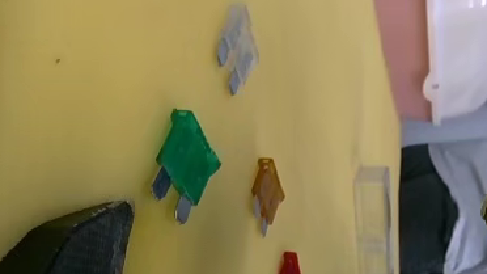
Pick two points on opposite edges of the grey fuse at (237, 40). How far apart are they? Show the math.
Physical span ≈ 2.6 cm
Edges: (237, 3), (237, 92)
Apparent span = 92 - 3 = 89 px
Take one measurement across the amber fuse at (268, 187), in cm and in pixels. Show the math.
Physical span ≈ 2.3 cm
Edges: (268, 157), (268, 226)
Apparent span = 226 - 157 = 69 px
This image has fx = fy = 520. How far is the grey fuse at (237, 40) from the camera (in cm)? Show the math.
Distance from the camera = focal length × physical span / apparent span = 520 × 2.6 / 89 = 15.2 cm
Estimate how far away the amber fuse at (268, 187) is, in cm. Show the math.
Distance from the camera = focal length × physical span / apparent span = 520 × 2.3 / 69 = 17.3 cm
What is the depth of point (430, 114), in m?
0.823
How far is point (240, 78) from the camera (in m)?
0.148
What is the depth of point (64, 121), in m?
0.081
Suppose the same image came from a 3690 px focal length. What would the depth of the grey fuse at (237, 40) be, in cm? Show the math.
Distance from the camera = focal length × physical span / apparent span = 3690 × 2.6 / 89 = 107.8 cm
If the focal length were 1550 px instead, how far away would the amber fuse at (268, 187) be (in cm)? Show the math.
Distance from the camera = focal length × physical span / apparent span = 1550 × 2.3 / 69 = 51.7 cm
